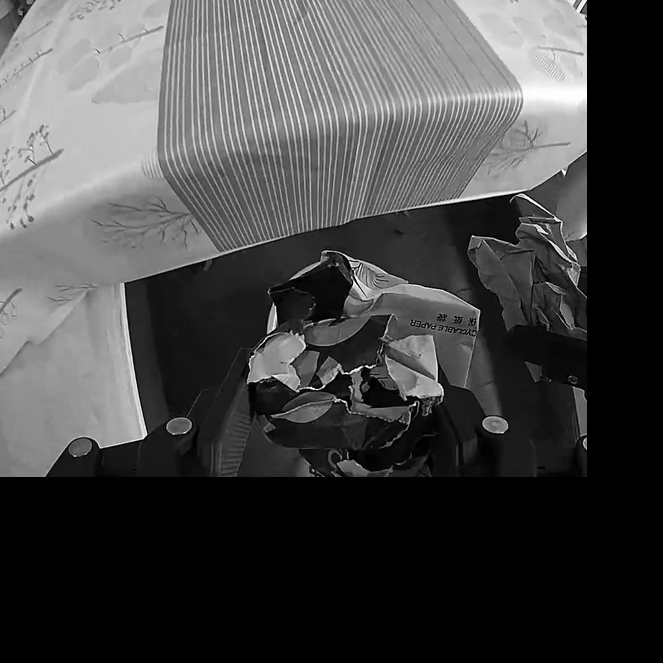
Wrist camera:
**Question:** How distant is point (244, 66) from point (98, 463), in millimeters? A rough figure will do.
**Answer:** 203

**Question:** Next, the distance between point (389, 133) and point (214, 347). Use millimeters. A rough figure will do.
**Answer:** 686

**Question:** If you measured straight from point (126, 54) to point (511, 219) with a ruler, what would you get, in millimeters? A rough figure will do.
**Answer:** 929

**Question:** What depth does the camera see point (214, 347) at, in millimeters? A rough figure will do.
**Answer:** 760

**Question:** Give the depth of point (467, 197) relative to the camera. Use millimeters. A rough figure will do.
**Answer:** 296

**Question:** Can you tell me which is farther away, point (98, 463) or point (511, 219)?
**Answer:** point (511, 219)

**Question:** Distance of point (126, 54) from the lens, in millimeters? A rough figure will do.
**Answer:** 213

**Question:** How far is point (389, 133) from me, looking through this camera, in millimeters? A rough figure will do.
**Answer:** 193

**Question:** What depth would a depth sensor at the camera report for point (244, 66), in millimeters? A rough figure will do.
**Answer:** 193

